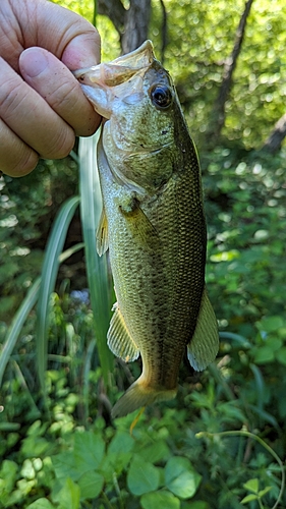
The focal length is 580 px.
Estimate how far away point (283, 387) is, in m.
0.410
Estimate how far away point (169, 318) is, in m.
0.268
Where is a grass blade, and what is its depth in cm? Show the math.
Pixel: (90, 244)
Endpoints: (86, 138), (106, 383)
Size in the image = sqrt((106 - 86)^2 + (383 - 138)^2) = 246 px
Physical size ≈ 15.0 cm
Depth = focal length * physical size / size in the image = 580 * 15.0 / 246 = 35.4 cm
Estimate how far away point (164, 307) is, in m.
0.267
